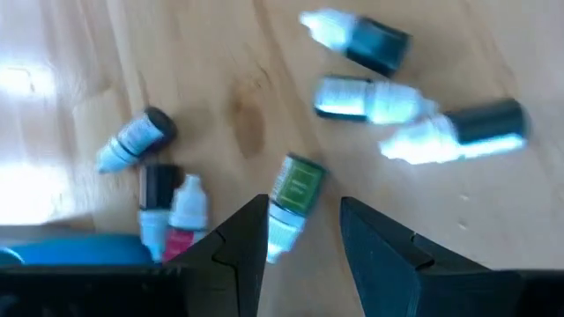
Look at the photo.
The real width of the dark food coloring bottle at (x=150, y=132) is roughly 0.7 in.
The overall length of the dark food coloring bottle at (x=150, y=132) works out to 1.9 in.
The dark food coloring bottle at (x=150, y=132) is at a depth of 5.6 in.
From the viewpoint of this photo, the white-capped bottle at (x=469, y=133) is 4.1 in away.
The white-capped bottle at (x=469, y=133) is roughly 0.7 in across.
